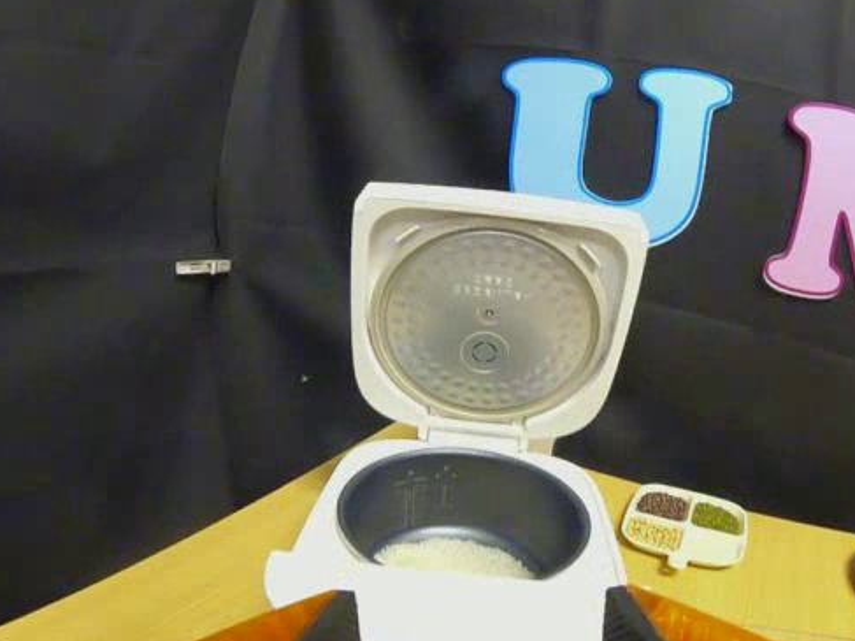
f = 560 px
Question: Is the breadth of the lid at x=492, y=273 smaller than 100 mm? (yes/no)
Answer: No.

